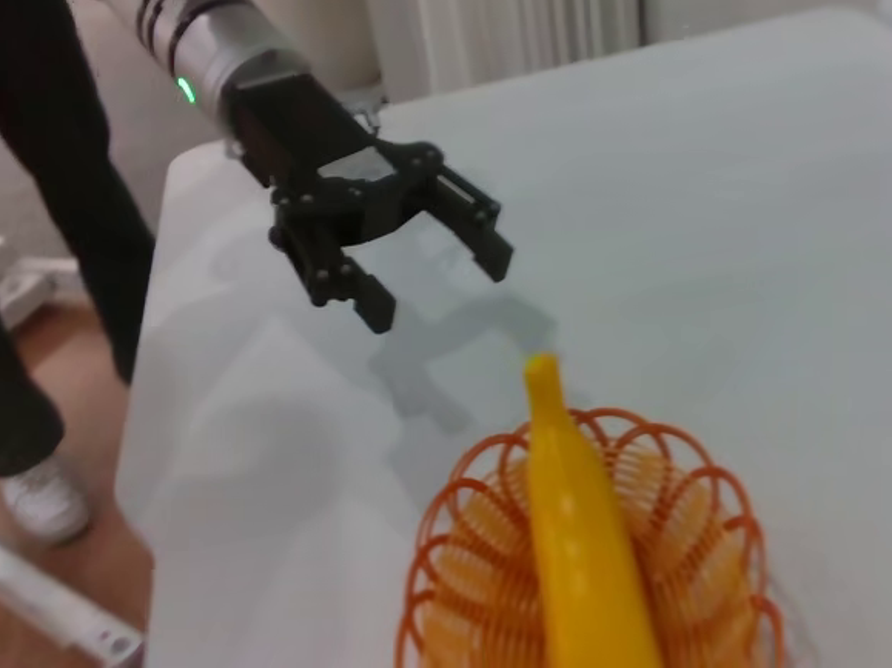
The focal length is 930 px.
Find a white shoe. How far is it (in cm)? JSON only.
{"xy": [45, 499], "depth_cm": 153.0}
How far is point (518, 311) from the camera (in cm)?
54.1
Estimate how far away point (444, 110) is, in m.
0.791
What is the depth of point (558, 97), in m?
0.776
